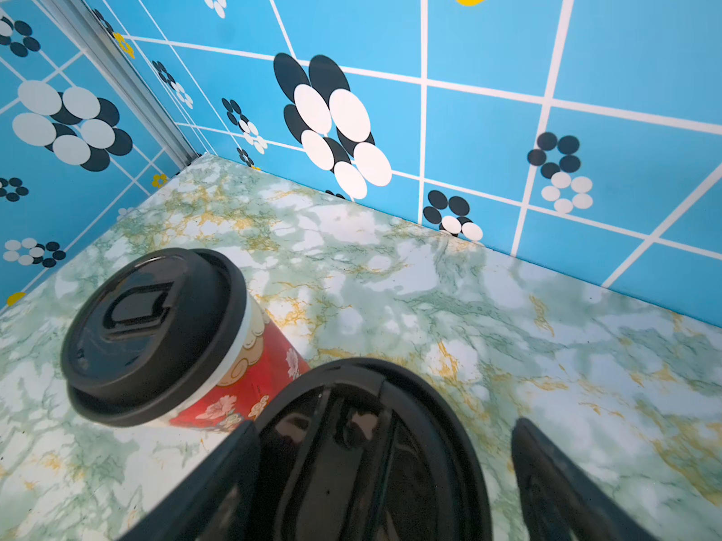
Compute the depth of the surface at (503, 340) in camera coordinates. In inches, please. Its depth is about 10.9 in.
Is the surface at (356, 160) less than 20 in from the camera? yes
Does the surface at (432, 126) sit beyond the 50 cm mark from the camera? no
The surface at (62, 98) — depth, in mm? 512 mm, roughly.
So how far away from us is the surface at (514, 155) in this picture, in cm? Roughly 24.8 cm from the viewpoint.
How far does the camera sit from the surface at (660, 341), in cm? 24.3 cm, roughly.
